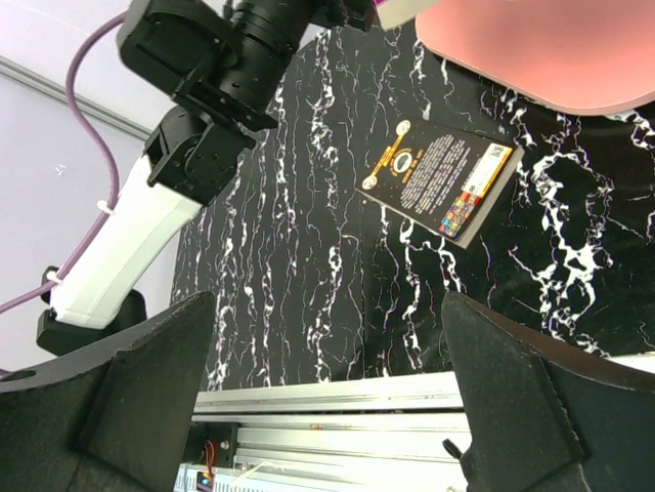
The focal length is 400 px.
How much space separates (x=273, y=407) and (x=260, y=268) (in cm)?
25.0

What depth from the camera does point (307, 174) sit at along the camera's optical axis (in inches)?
28.65

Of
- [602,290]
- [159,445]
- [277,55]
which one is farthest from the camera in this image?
[602,290]

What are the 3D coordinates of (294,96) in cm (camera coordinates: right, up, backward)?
(-7.8, 32.1, -83.8)

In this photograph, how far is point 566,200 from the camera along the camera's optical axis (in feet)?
1.346

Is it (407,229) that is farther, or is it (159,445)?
(407,229)

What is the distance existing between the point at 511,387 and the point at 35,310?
0.986 meters

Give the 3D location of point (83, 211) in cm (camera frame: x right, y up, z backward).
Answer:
(-58.9, 9.2, -94.3)

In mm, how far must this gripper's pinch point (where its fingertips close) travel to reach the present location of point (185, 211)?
257

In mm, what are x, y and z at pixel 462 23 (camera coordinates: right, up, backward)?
(177, 307, -538)

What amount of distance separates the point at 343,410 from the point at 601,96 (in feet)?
1.512

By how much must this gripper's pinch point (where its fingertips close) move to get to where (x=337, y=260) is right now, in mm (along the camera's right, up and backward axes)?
(10, 3, -465)

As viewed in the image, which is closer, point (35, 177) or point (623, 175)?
point (623, 175)

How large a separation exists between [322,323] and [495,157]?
0.326 meters

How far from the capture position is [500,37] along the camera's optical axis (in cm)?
48.8

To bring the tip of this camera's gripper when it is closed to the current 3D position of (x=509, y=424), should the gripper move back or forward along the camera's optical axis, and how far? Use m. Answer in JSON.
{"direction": "back", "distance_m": 0.054}

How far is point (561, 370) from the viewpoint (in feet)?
0.251

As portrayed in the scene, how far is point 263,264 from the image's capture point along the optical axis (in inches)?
29.17

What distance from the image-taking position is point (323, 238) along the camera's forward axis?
2.130 feet

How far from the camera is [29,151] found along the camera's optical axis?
89.1cm

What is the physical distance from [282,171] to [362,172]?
21.3 cm

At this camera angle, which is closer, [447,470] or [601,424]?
[601,424]

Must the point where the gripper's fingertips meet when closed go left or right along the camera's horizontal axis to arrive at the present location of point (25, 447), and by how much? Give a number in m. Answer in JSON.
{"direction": "left", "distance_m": 0.044}

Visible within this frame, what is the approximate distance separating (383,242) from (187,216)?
0.281 meters

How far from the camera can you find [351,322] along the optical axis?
56.1 cm

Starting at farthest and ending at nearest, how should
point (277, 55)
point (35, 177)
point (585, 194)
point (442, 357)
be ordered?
1. point (35, 177)
2. point (442, 357)
3. point (585, 194)
4. point (277, 55)

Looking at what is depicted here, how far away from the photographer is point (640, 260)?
35.3cm
